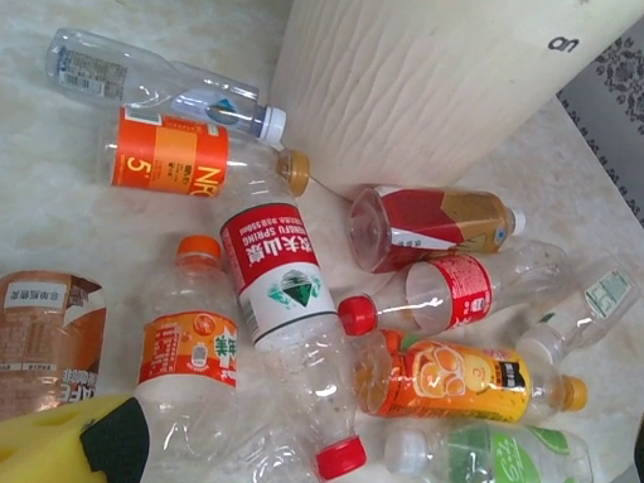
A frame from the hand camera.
If someone wants to set a spoon beside the red-and-white-labelled bottle at (276, 267) on the same side as the gripper, which side, right or left, in the camera's view should they use? Answer: right
If something is placed just left of the orange-labelled bottle at (168, 169) in the picture, is it on the side of the orange-labelled bottle at (168, 169) that faces the red-and-white-labelled bottle at (276, 267)? Answer: no
Coming at the orange-labelled bottle at (168, 169) from the side nearest the gripper: is that from the right or left in the image? Answer: right
